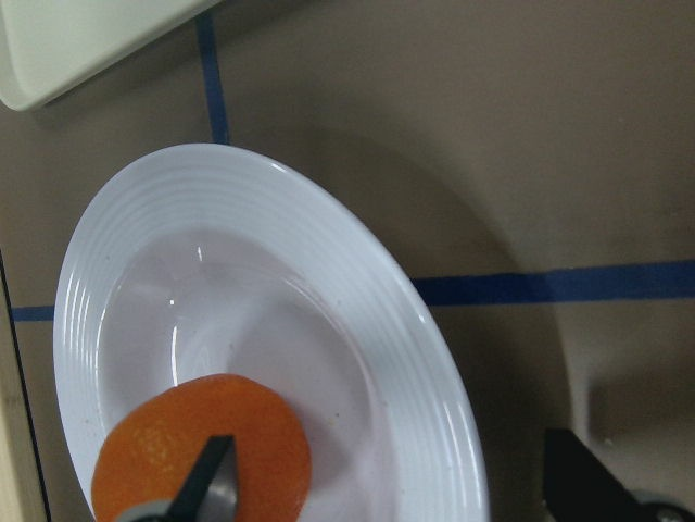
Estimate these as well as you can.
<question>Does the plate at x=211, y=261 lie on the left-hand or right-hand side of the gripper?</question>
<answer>left</answer>
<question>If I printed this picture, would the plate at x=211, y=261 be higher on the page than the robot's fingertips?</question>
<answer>yes</answer>
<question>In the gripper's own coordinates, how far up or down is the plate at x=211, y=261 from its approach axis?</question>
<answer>up: 5.2 centimeters</answer>
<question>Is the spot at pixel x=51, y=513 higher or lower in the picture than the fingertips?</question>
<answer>lower</answer>
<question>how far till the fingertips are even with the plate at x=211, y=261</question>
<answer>5.0 centimeters</answer>
